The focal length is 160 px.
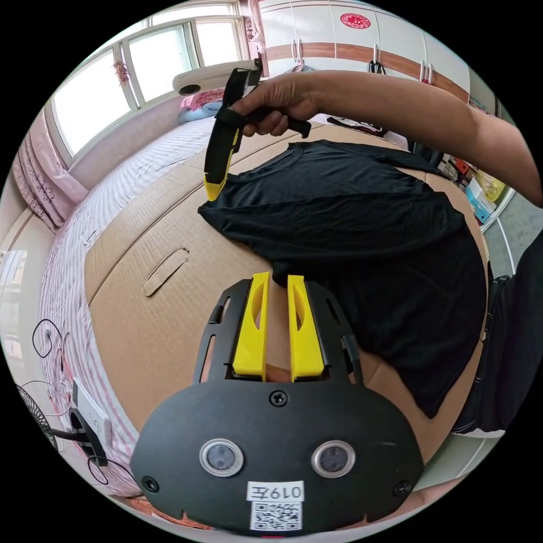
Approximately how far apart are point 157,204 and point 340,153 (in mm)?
622

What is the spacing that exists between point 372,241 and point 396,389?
0.246 m

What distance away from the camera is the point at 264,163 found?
409 mm

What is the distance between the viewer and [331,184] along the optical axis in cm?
33.3

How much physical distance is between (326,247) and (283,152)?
41.6 cm

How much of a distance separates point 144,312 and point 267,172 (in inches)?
17.23

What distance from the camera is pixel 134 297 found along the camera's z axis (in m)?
0.260

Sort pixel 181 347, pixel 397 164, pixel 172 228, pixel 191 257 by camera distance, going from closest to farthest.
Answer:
1. pixel 181 347
2. pixel 191 257
3. pixel 172 228
4. pixel 397 164

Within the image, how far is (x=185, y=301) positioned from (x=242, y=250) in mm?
135

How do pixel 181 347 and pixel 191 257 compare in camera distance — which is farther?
pixel 191 257

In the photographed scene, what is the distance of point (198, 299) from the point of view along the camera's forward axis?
245 mm

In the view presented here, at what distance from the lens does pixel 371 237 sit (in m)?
0.255

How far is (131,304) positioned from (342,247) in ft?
1.414

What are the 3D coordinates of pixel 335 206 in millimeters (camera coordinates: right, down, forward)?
(126, -142, 296)

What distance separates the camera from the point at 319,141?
46.8 centimetres

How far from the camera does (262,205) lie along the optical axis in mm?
314

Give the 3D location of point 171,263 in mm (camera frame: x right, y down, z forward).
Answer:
(-209, -23, 286)

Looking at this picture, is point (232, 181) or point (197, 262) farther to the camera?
point (232, 181)

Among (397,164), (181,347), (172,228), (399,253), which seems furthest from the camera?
(397,164)

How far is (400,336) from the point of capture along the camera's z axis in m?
0.177

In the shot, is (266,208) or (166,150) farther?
(166,150)

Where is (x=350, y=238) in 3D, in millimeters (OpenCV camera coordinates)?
(135, -65, 258)

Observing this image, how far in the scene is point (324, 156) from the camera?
0.409 m
